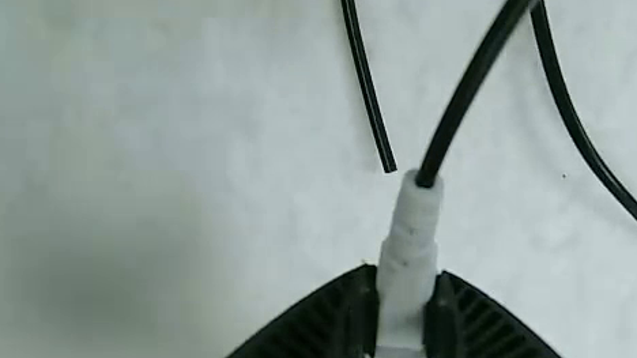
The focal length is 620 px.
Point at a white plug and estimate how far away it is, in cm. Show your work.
Location: (413, 221)
Edge pixels: (377, 268), (438, 274)
Span in pixels = sqrt((438 - 377)^2 + (274 - 268)^2) = 61 px
True span: about 1.3 cm
Depth = focal length * true span / span in pixels = 620 * 1.3 / 61 = 13.2 cm
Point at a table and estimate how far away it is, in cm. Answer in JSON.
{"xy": [149, 91], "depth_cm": 22.2}
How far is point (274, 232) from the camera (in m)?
0.239
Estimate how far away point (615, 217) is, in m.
0.235
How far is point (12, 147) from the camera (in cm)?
22.7
